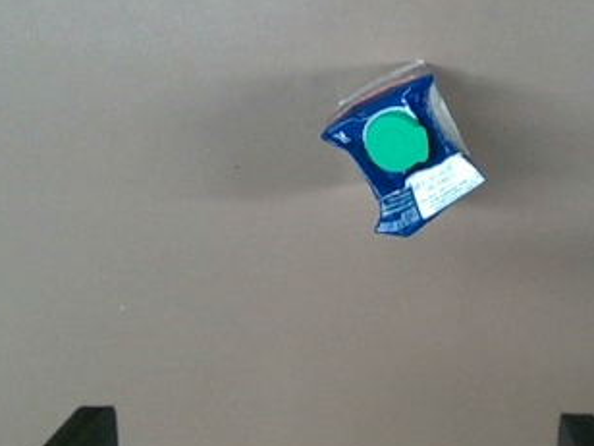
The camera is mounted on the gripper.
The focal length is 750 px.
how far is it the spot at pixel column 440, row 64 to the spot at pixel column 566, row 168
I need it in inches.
5.2 inches
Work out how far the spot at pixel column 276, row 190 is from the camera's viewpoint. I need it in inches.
24.2 inches
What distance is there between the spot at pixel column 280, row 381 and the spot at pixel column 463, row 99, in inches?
11.2 inches
